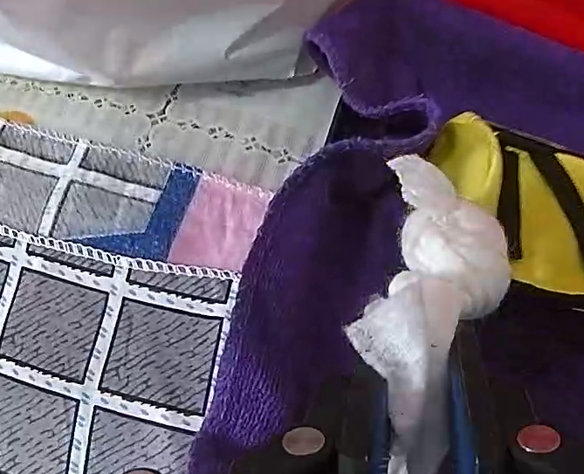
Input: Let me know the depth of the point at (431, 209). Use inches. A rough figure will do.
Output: ~5 inches
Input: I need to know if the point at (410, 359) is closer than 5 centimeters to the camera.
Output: no
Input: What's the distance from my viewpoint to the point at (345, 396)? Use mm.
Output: ~89 millimeters
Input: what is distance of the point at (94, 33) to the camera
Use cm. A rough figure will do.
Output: ~17 centimeters
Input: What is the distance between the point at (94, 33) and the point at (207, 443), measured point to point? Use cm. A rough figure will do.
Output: ~14 centimeters
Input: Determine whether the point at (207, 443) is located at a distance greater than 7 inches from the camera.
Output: no
